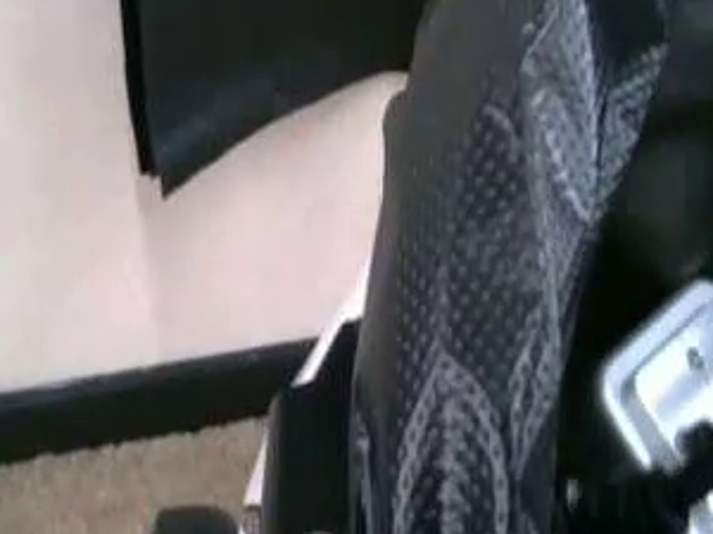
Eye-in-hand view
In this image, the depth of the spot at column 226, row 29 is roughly 37.2 centimetres.
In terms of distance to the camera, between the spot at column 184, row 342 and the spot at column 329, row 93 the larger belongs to the spot at column 184, row 342.
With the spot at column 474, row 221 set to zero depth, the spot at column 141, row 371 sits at 44.3 centimetres.
